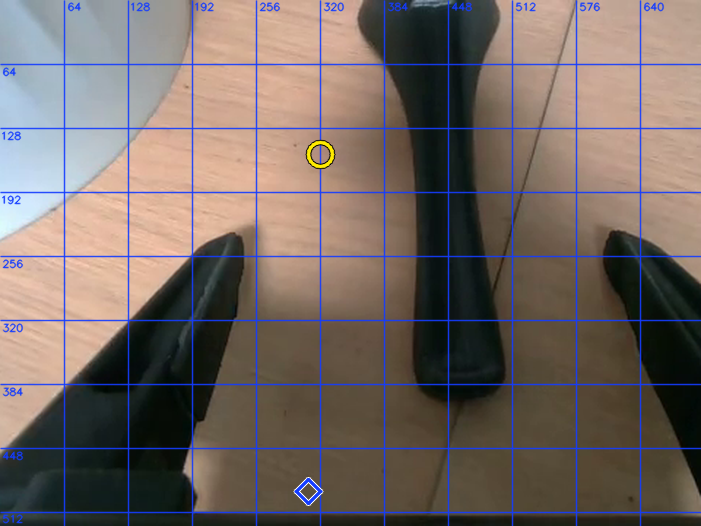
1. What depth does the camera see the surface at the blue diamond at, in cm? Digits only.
11.0
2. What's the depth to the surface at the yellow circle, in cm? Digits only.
14.0
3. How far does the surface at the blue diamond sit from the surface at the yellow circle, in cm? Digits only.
8.9
